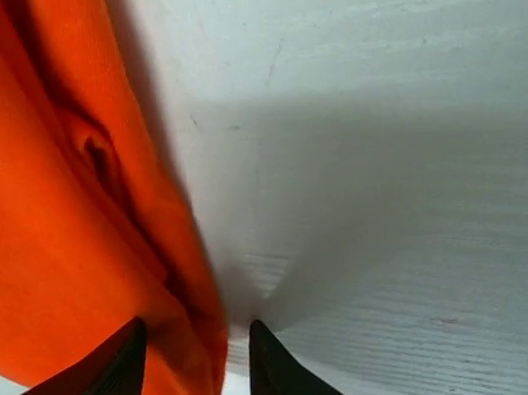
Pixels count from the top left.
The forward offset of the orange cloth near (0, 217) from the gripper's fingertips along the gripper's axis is 0.8 inches.
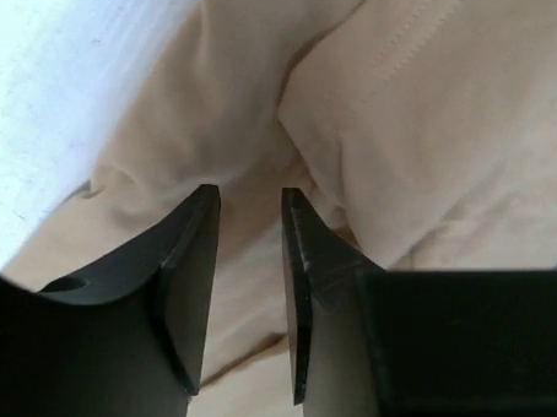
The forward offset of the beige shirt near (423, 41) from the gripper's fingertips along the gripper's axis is 1.2 inches.
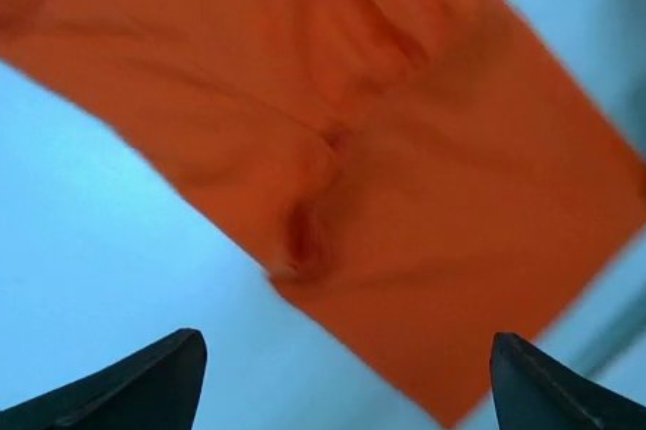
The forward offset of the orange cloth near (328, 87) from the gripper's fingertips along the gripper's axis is 9.3 inches.
